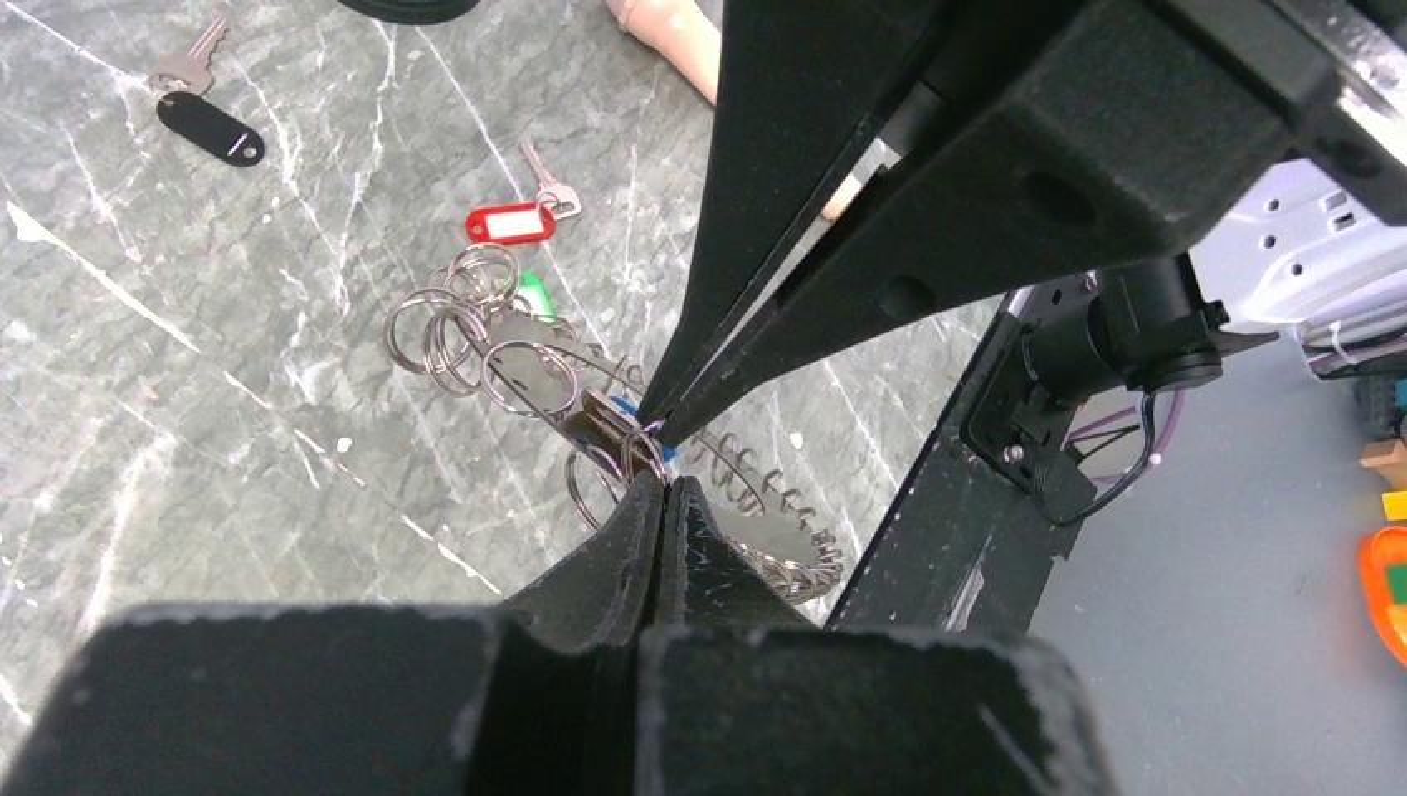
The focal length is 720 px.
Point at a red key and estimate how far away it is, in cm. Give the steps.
Pixel: (505, 224)
Edges: (466, 229), (554, 219)
Size in pixels = √((554 - 466)² + (229 - 219)²) = 89 px
True size ≈ 4.8 cm
Depth = focal length × true size / size in pixels = 720 × 4.8 / 89 = 38.8 cm
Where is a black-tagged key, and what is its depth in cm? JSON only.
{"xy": [188, 115], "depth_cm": 34.9}
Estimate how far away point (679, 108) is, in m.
0.470
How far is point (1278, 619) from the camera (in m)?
0.542
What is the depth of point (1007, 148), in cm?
7.0
